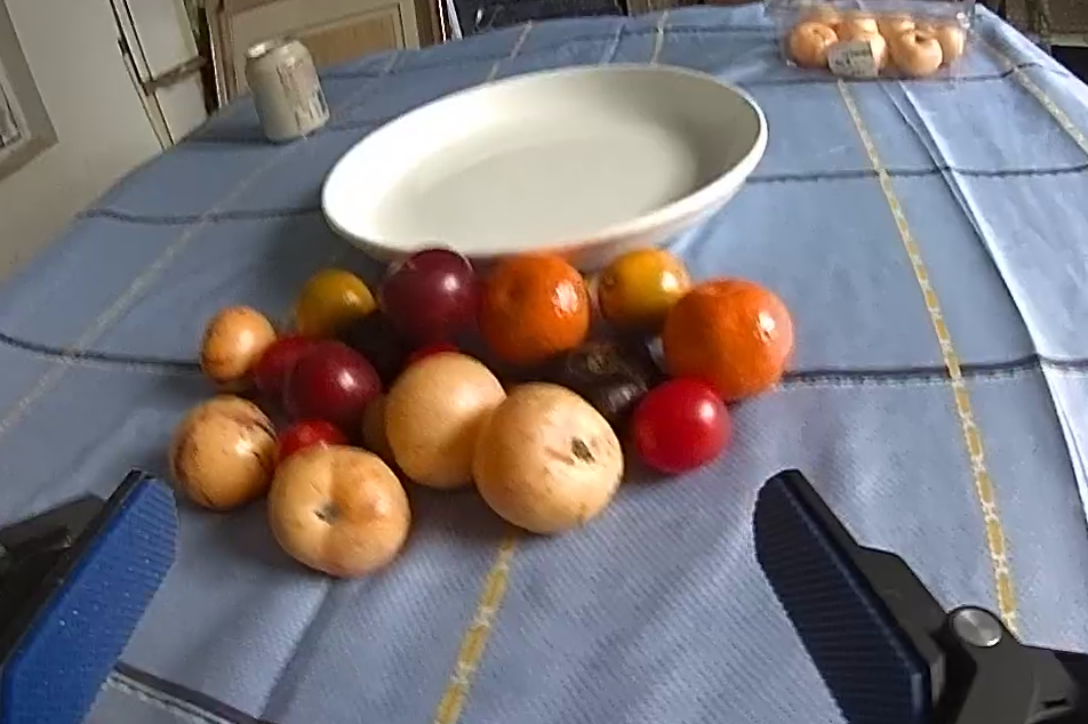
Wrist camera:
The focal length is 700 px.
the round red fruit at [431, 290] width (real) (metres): 0.04
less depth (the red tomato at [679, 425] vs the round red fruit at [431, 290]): red tomato
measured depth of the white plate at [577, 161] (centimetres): 43
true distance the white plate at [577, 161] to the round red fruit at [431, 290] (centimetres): 20
